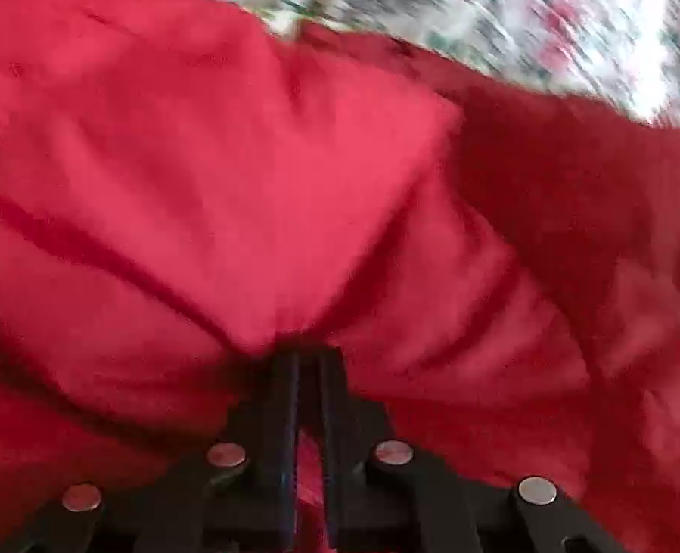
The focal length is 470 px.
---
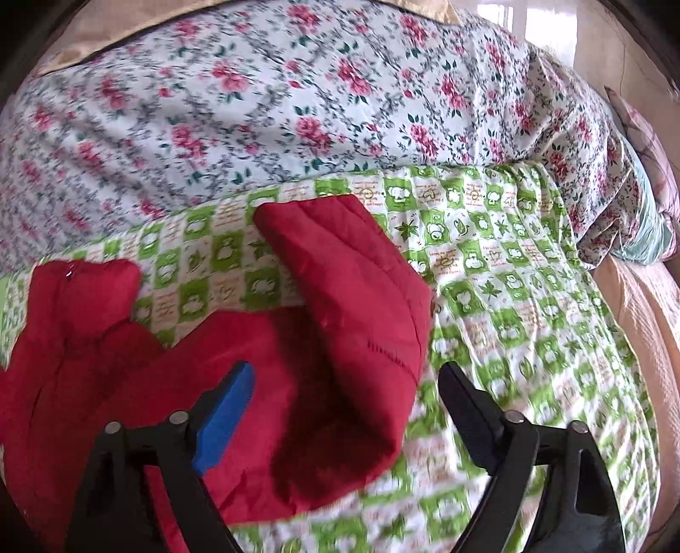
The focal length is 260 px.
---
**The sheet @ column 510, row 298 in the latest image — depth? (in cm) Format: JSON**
{"answer_cm": 24.6}

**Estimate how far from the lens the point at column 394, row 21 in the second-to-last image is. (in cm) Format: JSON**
{"answer_cm": 21.7}

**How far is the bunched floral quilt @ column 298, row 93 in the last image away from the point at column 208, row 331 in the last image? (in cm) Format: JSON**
{"answer_cm": 26.1}

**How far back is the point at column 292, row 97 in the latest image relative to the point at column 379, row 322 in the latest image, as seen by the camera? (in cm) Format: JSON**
{"answer_cm": 7.3}

